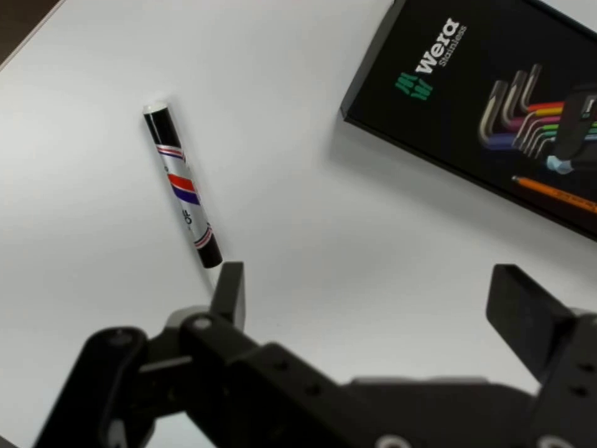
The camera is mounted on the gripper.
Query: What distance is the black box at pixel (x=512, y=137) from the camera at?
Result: about 10.5 inches
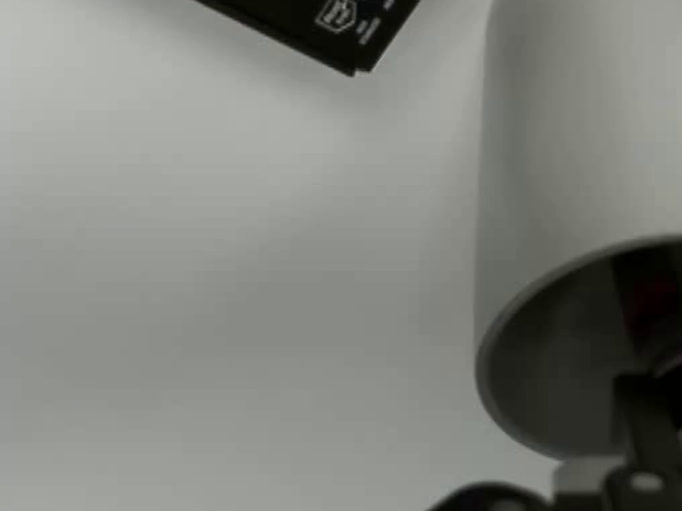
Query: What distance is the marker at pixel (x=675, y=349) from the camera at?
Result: about 6.7 inches
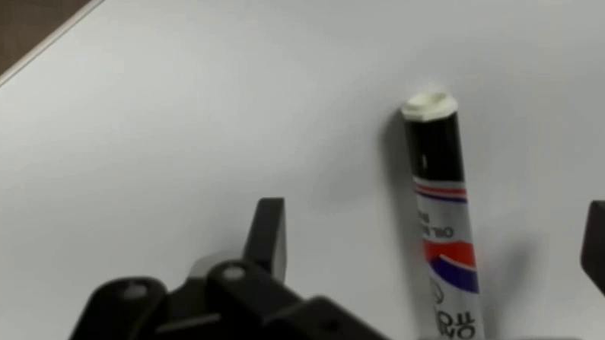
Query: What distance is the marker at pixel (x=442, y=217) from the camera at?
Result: about 6.7 inches
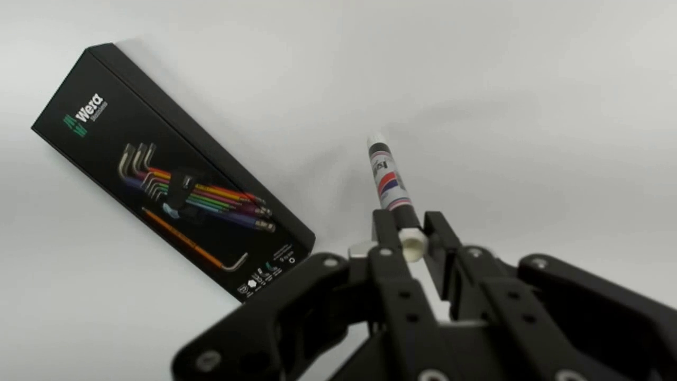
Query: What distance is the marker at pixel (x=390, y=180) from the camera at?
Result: about 8.0 inches
